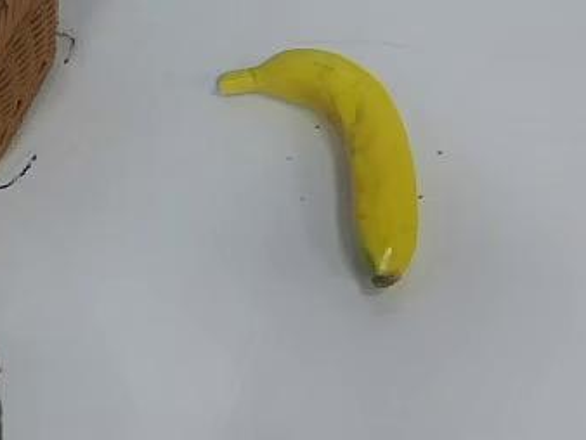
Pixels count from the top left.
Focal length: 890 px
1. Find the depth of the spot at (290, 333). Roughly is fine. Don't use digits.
Forty-two centimetres
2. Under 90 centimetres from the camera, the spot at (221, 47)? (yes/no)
Yes
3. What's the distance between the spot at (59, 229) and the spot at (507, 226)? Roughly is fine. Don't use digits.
Twenty-four centimetres
